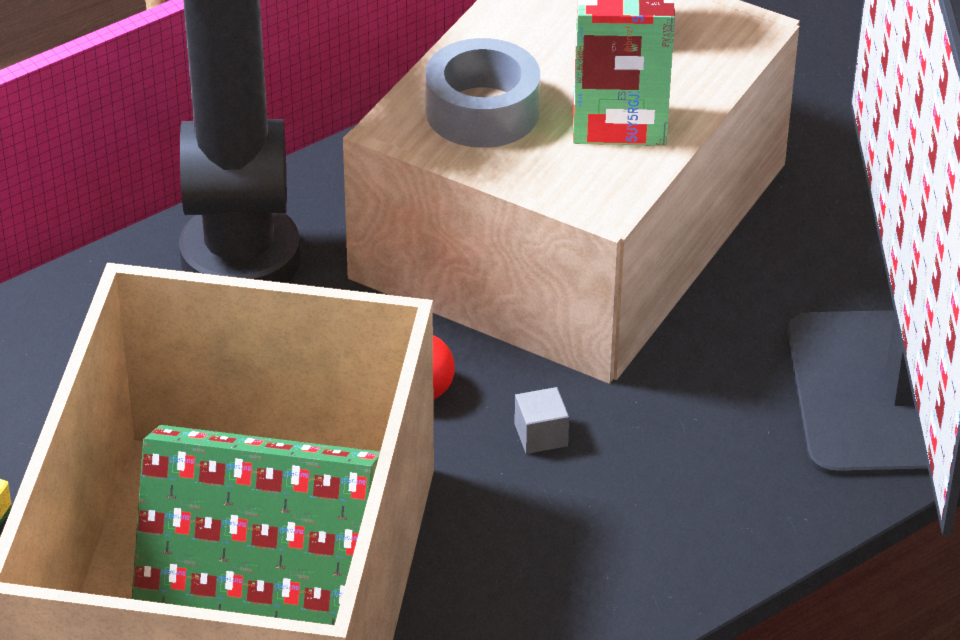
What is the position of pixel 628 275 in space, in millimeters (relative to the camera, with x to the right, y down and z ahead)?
(142, -42, 2675)

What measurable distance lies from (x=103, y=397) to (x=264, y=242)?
34.3 cm

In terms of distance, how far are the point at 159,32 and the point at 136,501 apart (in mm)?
533

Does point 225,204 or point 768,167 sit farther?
point 768,167

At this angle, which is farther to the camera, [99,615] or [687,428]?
[687,428]

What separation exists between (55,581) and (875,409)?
810mm

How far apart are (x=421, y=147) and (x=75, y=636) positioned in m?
0.673

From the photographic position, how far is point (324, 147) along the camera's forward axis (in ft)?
9.884

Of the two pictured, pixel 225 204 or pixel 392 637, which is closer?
pixel 392 637

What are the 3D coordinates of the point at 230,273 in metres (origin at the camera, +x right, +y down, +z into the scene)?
(-0.250, -0.047, 2.813)

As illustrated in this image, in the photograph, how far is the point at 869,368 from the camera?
9.035 ft

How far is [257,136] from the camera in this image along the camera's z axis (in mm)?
2731

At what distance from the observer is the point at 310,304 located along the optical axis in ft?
8.288

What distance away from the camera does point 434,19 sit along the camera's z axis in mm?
3129

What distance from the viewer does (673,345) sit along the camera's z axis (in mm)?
2791

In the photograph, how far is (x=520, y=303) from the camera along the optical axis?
2.746m

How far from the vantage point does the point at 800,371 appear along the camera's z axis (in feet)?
9.023
